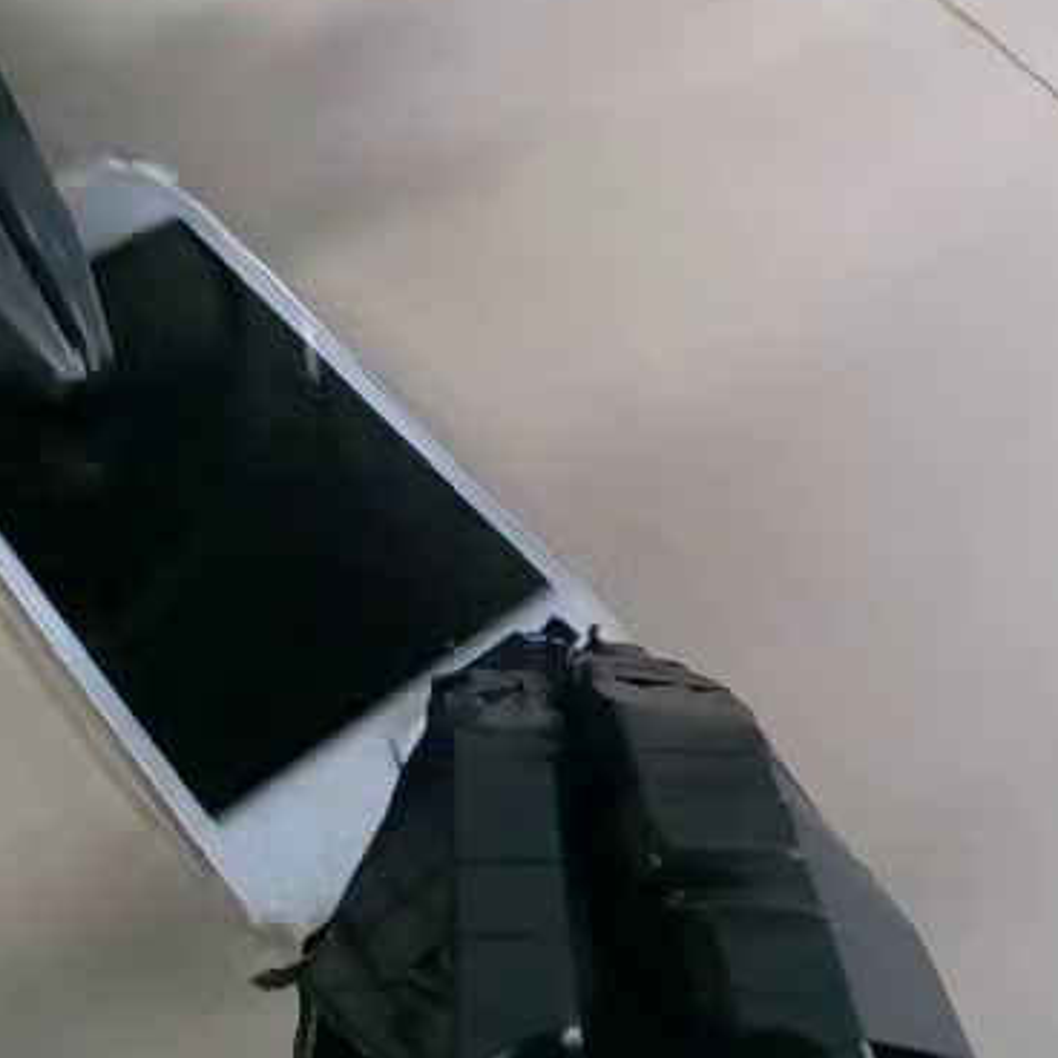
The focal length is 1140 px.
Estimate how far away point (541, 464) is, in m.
0.150
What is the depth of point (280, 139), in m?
0.176
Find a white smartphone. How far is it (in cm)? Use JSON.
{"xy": [240, 559], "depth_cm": 13.8}
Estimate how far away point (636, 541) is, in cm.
14.6
